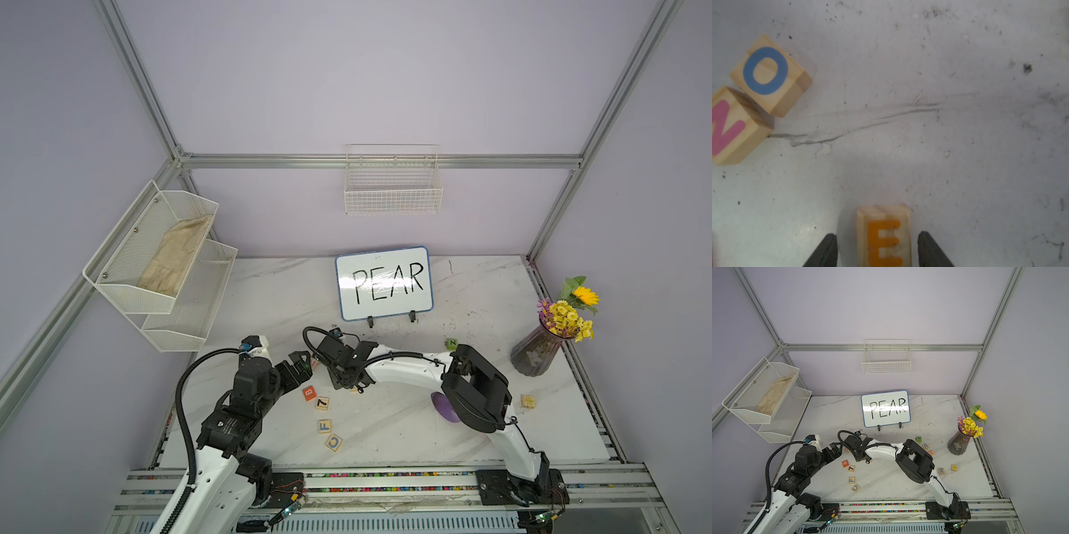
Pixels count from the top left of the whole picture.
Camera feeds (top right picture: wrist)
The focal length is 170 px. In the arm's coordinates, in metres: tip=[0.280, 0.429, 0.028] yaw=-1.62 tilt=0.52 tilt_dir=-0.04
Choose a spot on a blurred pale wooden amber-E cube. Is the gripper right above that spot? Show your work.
Blurred pale wooden amber-E cube: pixel (884, 240)
Where the gripper would land: (877, 243)
Offset right in the picture ≈ 0.004 m
Offset up in the picture ≈ 0.004 m
Picture right, in the arm's axes = (cos(yaw), sin(yaw)) = (cos(-1.62), sin(-1.62)) = (-0.049, -0.999)
Picture up, in the arm's axes = (-sin(yaw), cos(yaw)) = (0.999, -0.049)
Move = offset right × picture right + offset up × picture up = 0.004 × (-0.049, -0.999) + 0.004 × (0.999, -0.049) = (0.004, -0.004) m
New position = tip + move = (0.280, 0.429) + (0.004, -0.004) = (0.284, 0.425) m
Distance to move = √(0.004² + (-0.004)²) = 0.006 m
Lined up (within 0.02 m)? 0.006 < 0.02, so yes
